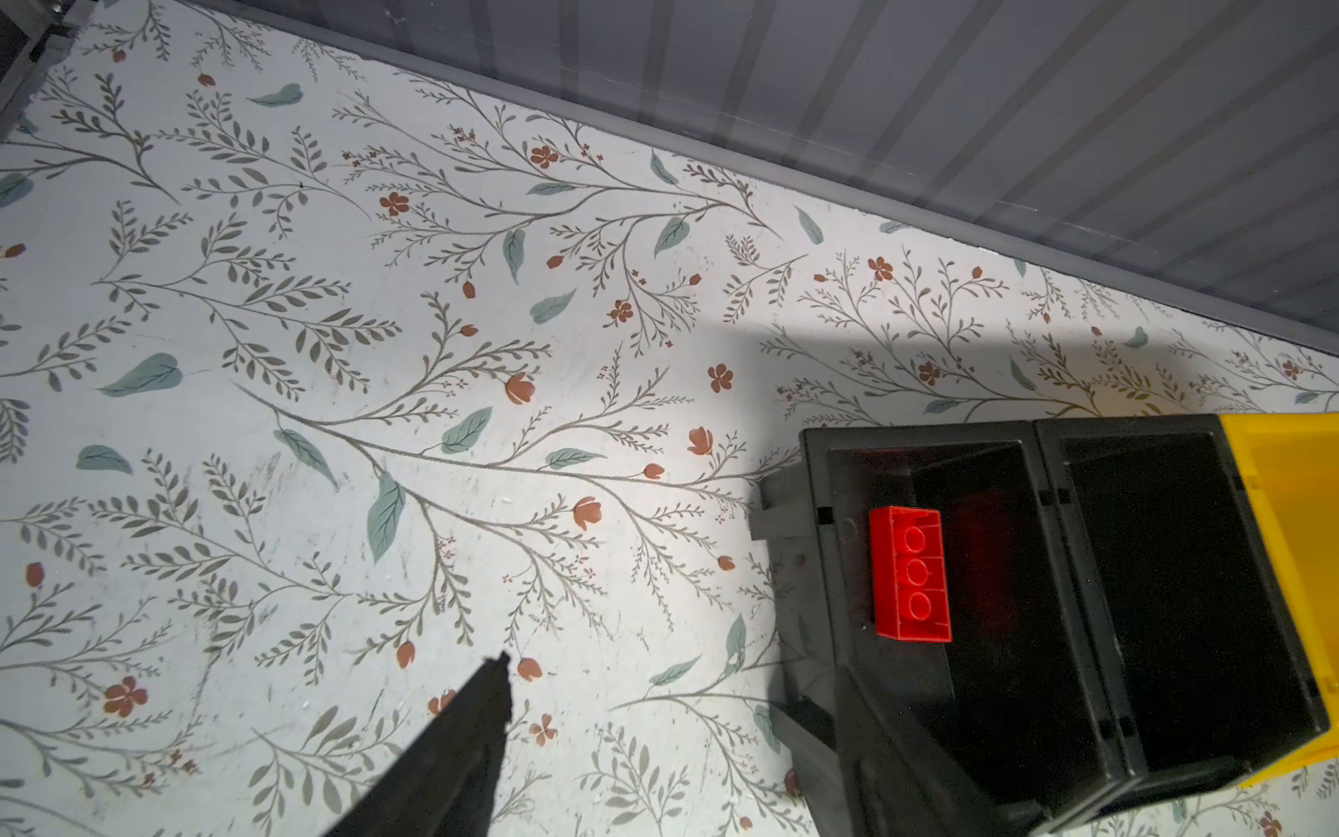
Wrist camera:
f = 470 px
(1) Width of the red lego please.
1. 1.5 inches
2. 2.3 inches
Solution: 1
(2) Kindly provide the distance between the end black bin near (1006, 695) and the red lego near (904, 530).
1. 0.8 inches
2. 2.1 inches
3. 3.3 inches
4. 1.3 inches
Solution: 3
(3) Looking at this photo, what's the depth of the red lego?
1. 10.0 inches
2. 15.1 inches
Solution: 1
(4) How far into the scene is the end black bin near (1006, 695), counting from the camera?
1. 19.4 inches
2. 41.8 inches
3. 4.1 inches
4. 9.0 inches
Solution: 4
